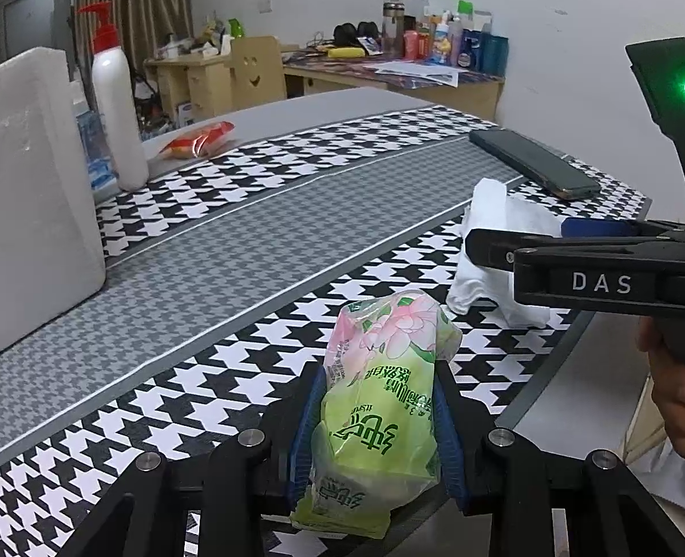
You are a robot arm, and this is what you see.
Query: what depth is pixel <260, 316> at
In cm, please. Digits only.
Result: 18.3
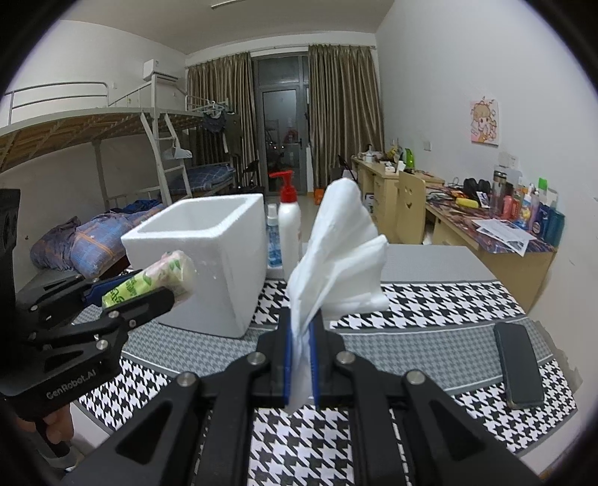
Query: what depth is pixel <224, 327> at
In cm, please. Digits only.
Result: 29.5
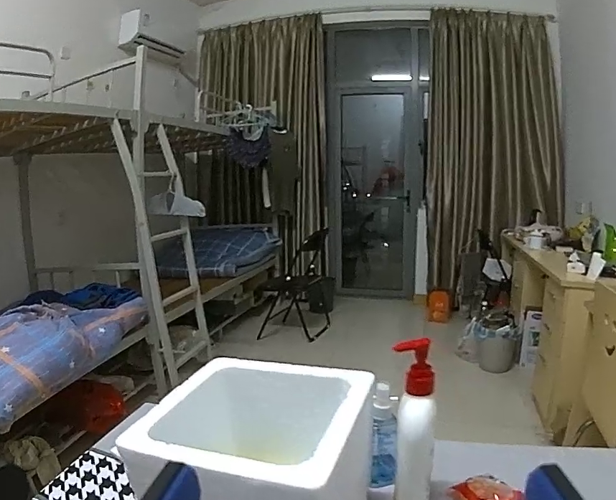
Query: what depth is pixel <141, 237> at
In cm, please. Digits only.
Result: 189.8
